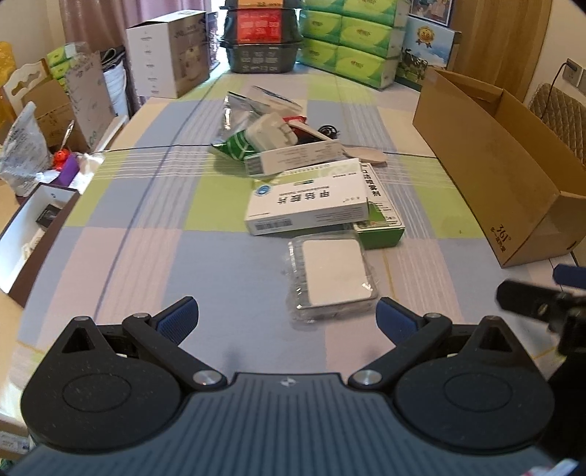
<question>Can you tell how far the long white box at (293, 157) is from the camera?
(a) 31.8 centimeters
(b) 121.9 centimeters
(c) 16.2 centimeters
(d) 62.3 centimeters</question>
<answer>a</answer>
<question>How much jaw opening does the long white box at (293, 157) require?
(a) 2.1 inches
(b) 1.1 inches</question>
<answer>b</answer>
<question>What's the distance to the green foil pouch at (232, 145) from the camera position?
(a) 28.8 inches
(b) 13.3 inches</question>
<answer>b</answer>
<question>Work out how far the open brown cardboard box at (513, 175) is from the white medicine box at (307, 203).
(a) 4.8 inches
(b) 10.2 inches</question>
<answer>b</answer>
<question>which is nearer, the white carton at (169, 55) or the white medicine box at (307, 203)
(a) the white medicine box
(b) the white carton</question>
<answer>a</answer>
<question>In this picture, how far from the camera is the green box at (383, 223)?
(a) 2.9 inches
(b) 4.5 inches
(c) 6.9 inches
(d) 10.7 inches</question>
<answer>d</answer>
